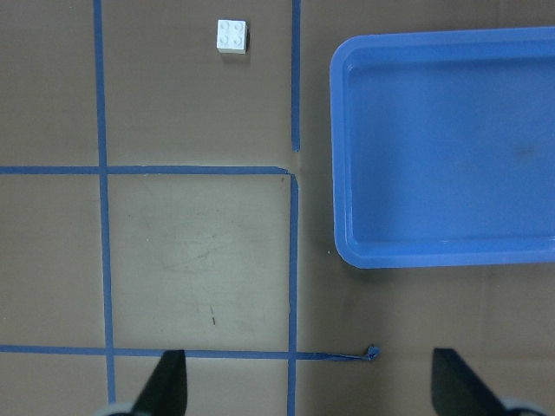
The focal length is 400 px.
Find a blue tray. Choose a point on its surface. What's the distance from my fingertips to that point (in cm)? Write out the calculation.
Where the fingertips would meet: pixel (310, 353), depth ≈ 16.0 cm
Blue tray: pixel (444, 114), depth ≈ 48.0 cm
Forward = object depth - fingertip depth = 48.0 - 16.0 = 32.0 cm
Right of the fingertips ≈ 18.3 cm
Down from the fingertips ≈ -16.9 cm
Straight-line distance = sqrt(forward^2 + right^2 + down^2) = sqrt(32.0^2 + 18.3^2 + (-16.9)^2) = 40.6 cm
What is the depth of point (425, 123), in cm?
48.2
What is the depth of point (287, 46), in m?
0.48
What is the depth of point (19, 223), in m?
0.51
